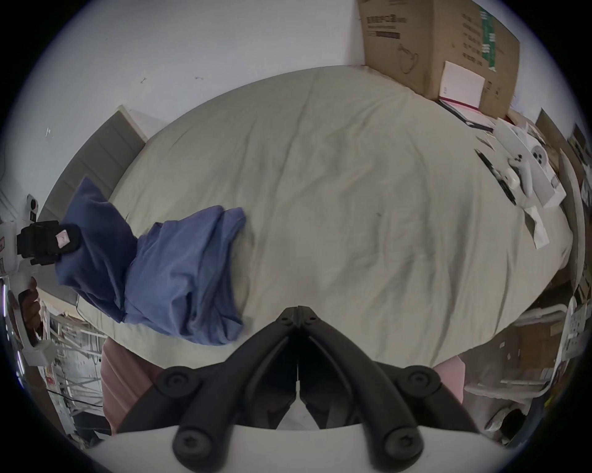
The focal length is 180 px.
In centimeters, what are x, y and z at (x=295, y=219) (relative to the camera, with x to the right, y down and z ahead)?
(-0.1, -2.1, 21.3)

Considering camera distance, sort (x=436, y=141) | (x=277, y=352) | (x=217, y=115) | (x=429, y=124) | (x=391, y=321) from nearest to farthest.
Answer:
(x=277, y=352), (x=391, y=321), (x=436, y=141), (x=429, y=124), (x=217, y=115)

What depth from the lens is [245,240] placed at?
215 millimetres

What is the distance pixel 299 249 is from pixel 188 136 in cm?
59.7

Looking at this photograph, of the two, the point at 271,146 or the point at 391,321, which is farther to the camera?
the point at 271,146

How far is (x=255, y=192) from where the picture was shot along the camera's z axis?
0.25m

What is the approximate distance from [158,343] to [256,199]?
0.27 metres

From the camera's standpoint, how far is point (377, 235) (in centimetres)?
18.1

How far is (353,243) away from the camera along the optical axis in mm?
184

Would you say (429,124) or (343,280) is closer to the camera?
(343,280)

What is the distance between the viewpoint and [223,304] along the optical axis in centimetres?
17.3

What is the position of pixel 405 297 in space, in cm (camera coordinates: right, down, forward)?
(10.9, 6.1, 14.5)

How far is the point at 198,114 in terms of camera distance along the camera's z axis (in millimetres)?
621

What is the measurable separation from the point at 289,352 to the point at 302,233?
141mm

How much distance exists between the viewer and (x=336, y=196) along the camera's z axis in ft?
0.71

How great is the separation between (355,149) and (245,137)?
9.57 inches

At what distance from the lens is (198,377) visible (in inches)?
1.72

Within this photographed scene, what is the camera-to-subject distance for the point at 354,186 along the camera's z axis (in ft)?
0.71

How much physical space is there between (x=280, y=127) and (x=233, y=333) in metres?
0.38

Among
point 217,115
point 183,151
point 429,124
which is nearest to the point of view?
point 429,124

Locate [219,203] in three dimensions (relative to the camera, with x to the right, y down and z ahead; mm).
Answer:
(-122, -53, 259)

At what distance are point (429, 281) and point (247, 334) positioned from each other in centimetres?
20.1

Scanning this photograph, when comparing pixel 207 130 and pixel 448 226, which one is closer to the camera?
pixel 448 226
